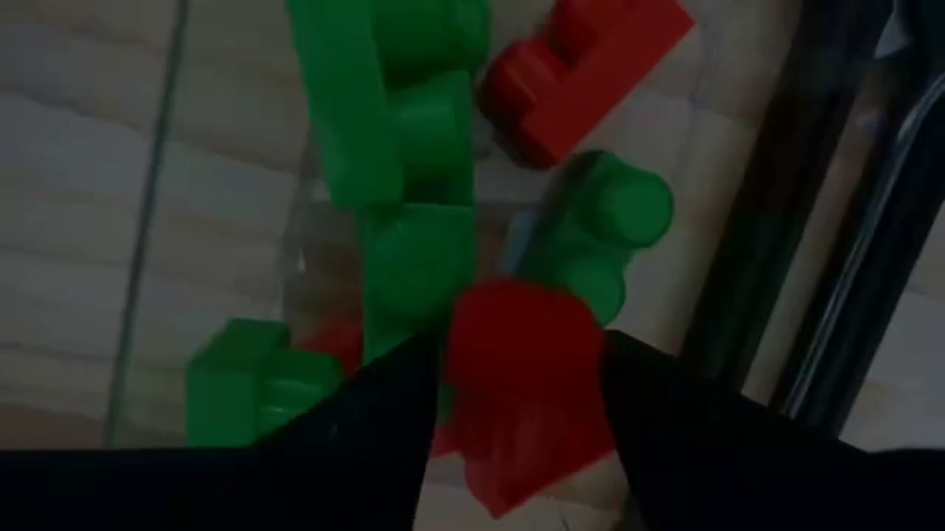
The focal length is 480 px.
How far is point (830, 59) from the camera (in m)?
0.179
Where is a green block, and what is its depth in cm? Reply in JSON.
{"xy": [418, 236], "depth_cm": 12.3}
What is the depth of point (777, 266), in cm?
19.4
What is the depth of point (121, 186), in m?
0.175
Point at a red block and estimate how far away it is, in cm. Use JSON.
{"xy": [566, 74], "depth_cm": 15.4}
